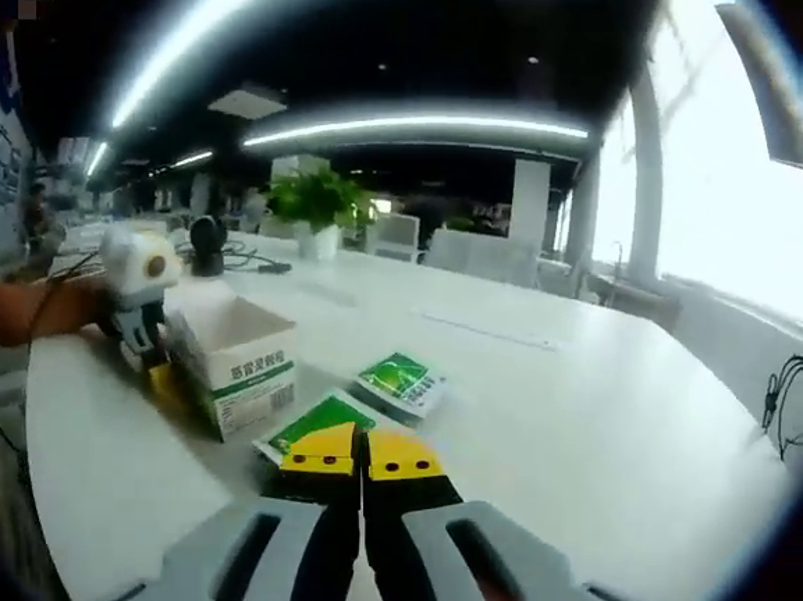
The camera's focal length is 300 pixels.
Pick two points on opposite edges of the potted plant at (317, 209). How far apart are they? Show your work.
Physical span ≈ 24.7 cm
Opposite edges: (294, 224), (357, 184)
Span in pixels = √((357 − 294)² + (224 − 184)²) = 75 px
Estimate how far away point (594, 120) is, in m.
2.39
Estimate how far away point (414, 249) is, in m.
2.87
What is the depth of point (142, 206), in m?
4.07
